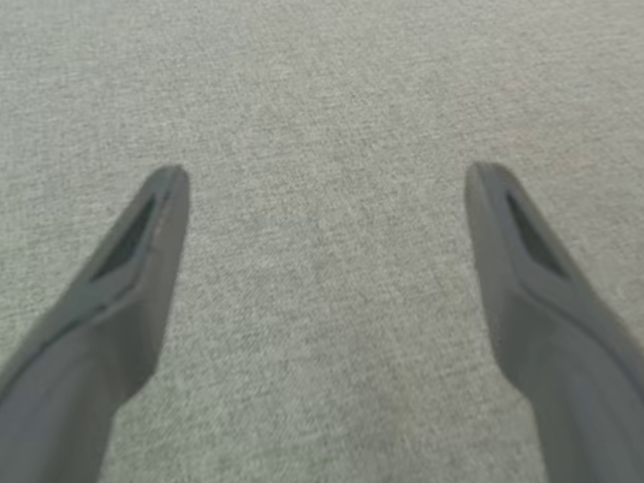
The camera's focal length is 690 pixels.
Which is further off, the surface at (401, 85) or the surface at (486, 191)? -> surface at (401, 85)
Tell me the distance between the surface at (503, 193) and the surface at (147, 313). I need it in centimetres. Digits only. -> 5.2
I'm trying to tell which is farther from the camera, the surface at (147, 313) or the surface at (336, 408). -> surface at (336, 408)
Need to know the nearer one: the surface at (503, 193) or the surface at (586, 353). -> surface at (586, 353)
